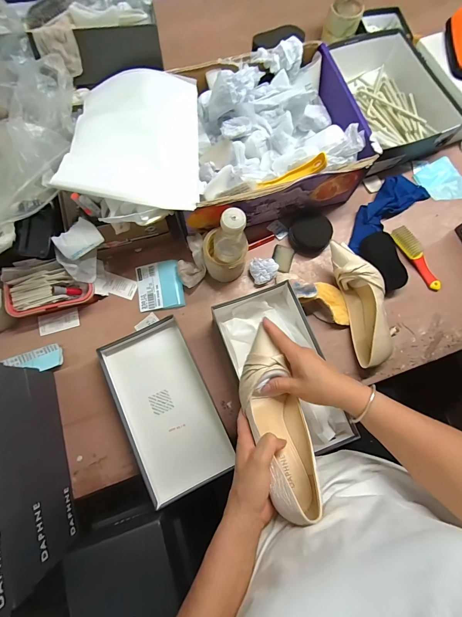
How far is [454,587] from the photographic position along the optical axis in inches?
7.41

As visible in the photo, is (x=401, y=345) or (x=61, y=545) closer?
(x=61, y=545)

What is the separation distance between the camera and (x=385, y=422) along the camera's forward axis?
0.363 m

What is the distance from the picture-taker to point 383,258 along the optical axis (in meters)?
0.645

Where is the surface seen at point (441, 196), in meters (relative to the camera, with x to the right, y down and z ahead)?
(0.495, -0.264, 0.707)

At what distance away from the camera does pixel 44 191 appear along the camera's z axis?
54.7 cm

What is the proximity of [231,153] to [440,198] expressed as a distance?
0.505 meters

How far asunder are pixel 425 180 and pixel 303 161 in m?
0.365

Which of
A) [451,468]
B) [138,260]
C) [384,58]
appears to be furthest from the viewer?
[384,58]

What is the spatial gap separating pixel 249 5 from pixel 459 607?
4.418 feet

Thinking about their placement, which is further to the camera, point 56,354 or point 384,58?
point 384,58

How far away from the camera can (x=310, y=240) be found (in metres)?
0.648

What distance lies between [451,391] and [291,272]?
0.864 m

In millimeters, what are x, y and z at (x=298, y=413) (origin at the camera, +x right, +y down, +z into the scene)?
(93, 145, 416)

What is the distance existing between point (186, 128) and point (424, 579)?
675 mm

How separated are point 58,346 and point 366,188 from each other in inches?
30.24

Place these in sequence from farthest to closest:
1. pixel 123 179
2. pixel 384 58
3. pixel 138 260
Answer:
pixel 384 58
pixel 138 260
pixel 123 179

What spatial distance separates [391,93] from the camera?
76.4 cm

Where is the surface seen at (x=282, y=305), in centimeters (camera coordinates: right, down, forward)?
(10.6, -0.5, 61.5)

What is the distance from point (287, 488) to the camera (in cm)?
33.8

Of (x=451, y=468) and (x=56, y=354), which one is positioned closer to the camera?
(x=451, y=468)

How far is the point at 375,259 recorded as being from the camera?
653 millimetres

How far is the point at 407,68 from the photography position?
735 mm
